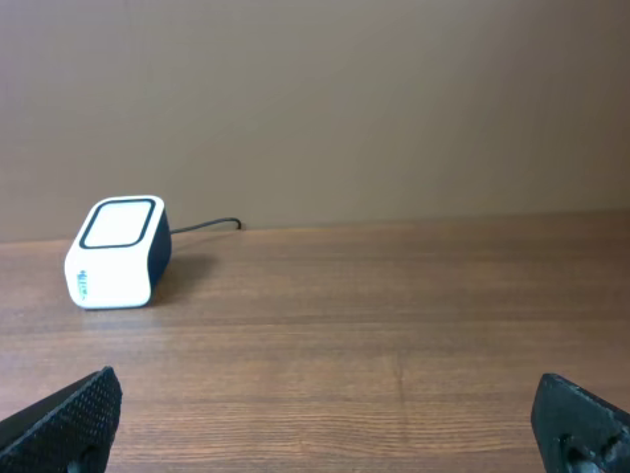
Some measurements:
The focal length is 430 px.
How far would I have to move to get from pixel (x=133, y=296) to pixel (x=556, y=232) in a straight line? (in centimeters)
Approx. 53.8 cm.
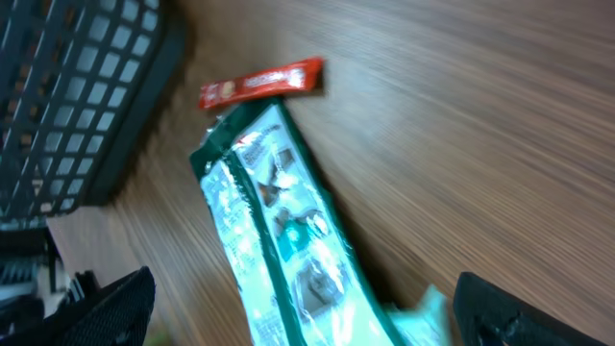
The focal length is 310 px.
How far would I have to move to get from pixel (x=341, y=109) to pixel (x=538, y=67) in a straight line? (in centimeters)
Approx. 13.7 cm.
